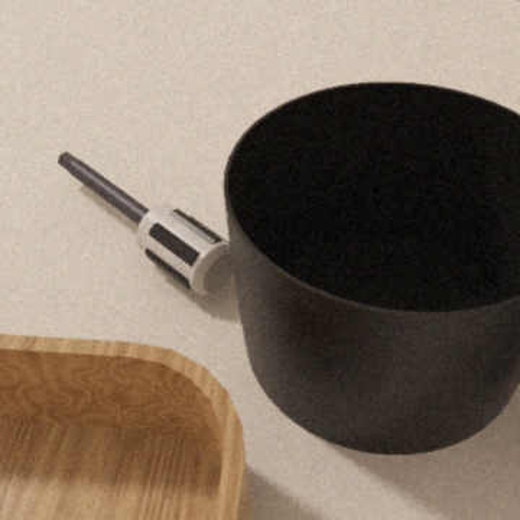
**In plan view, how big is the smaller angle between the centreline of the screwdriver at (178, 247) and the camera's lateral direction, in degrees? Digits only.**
45

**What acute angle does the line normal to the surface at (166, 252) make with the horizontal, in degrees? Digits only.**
23

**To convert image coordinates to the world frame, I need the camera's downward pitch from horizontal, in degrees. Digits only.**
45

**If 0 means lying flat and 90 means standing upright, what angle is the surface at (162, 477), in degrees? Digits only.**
0

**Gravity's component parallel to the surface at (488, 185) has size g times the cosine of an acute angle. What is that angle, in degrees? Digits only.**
2

